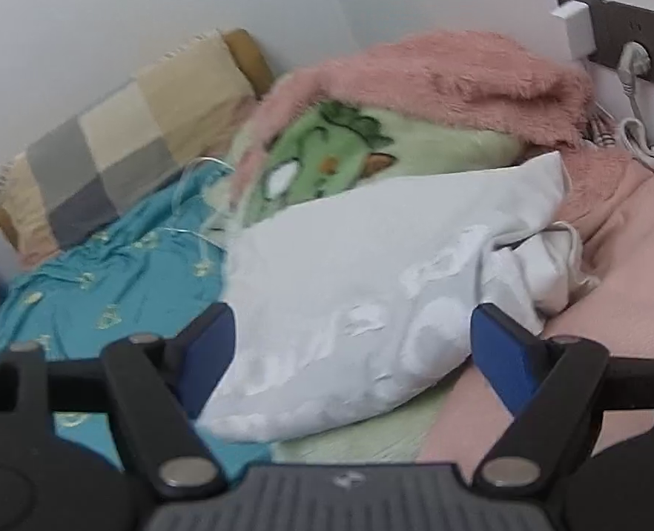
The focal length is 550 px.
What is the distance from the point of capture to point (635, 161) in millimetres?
472

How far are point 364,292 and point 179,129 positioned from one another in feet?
3.247

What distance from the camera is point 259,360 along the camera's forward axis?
40.5 centimetres

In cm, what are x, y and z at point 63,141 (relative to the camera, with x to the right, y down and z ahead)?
(-65.7, -28.8, 123.3)

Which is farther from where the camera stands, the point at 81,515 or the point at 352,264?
the point at 352,264

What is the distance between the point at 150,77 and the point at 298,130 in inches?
32.30

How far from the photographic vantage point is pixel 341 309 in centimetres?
35.9

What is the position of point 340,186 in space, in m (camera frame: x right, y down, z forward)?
(0.013, -0.073, 0.505)

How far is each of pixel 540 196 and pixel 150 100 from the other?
3.659 feet

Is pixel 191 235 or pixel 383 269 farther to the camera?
pixel 191 235

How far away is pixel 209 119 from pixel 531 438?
1.248 m

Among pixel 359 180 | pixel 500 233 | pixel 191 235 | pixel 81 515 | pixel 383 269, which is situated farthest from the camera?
pixel 191 235

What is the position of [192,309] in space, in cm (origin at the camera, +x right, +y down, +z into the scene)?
(-21.0, 7.3, 84.7)

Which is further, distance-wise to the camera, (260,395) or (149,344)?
(260,395)

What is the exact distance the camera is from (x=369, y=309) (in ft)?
1.094

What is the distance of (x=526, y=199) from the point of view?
328mm

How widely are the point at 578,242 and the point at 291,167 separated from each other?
0.347 m

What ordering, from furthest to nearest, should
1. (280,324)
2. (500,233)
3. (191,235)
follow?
(191,235) → (280,324) → (500,233)

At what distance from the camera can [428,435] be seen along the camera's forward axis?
0.276 m

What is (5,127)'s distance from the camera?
1337 millimetres

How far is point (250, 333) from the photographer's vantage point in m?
0.424

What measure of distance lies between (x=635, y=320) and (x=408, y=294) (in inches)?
5.16

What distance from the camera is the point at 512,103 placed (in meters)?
0.536
